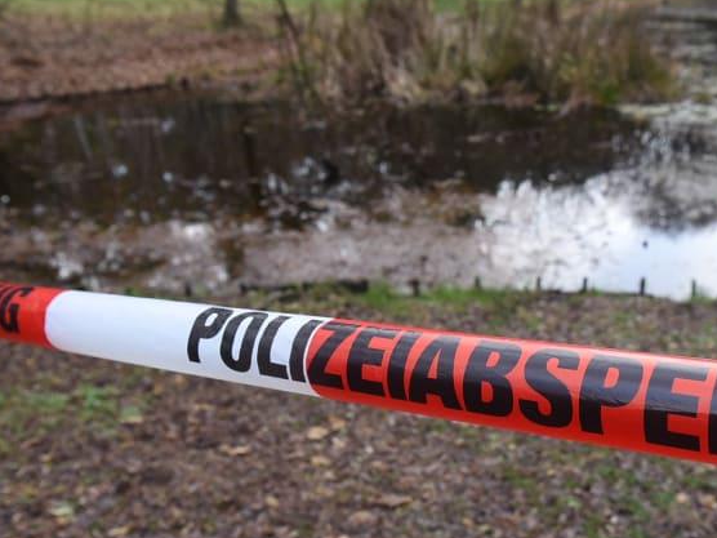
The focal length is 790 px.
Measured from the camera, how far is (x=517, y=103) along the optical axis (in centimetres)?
1380

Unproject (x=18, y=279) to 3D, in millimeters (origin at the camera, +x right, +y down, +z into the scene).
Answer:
(-2689, 64, 6783)

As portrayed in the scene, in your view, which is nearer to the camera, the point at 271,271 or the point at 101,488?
the point at 101,488

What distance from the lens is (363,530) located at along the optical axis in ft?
10.2

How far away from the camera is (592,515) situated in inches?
122

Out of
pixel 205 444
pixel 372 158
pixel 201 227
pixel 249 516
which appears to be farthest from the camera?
pixel 372 158

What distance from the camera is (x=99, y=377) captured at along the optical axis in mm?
4732

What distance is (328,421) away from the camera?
4.08 m

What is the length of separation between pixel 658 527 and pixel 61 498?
2391mm

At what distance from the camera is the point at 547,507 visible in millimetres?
3172

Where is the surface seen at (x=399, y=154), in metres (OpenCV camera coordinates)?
(0.60, -1.62, 10.98)

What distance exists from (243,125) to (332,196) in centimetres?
419

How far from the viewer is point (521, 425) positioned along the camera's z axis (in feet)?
4.58

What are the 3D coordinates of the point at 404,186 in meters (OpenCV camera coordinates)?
(0.59, -1.02, 9.55)

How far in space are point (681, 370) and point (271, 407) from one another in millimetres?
3193

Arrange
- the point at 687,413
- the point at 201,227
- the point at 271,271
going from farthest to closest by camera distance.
the point at 201,227 → the point at 271,271 → the point at 687,413

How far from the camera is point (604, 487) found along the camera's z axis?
10.7 ft

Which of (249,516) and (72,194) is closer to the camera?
(249,516)

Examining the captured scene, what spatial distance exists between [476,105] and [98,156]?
6319mm

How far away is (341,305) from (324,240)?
2134mm

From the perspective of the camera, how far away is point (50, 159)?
11.1 metres

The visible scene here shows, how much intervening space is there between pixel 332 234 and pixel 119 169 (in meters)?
3.88

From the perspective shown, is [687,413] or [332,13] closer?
[687,413]
